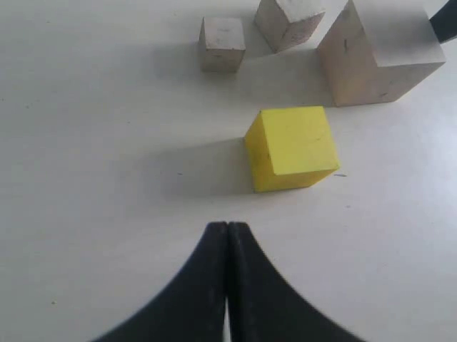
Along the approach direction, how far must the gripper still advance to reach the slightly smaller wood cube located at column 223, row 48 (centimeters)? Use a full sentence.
The approach depth from the fingertips to the slightly smaller wood cube located at column 223, row 48 is about 25.7 centimeters.
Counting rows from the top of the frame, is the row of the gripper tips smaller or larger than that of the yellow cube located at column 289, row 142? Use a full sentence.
The row number is larger for the gripper tips.
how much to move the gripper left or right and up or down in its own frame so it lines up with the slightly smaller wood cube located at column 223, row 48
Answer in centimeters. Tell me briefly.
Shift 0.6 centimeters to the left and 4.9 centimeters up.
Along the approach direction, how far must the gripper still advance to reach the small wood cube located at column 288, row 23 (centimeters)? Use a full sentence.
The approach depth from the fingertips to the small wood cube located at column 288, row 23 is about 28.4 centimeters.
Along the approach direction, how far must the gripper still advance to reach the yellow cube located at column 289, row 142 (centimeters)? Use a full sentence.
The approach depth from the fingertips to the yellow cube located at column 289, row 142 is about 17.8 centimeters.
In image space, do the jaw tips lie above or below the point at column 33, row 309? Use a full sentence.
In the picture, the jaw tips are above the point at column 33, row 309.
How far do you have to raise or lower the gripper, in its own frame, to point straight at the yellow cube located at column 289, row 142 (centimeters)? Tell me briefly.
It's 2.1 centimeters down in the gripper's frame.
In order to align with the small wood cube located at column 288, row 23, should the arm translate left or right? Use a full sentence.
With respect to the fingers, the small wood cube located at column 288, row 23 is located on the right.
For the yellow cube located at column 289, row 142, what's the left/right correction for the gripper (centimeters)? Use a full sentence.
Compared with the fingertips, the yellow cube located at column 289, row 142 sits off to the side by 5.0 centimeters to the right.
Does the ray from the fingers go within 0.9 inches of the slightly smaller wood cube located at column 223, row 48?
no
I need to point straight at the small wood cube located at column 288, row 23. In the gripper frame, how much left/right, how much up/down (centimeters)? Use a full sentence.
Move the gripper 6.0 centimeters to the right and 7.2 centimeters up.
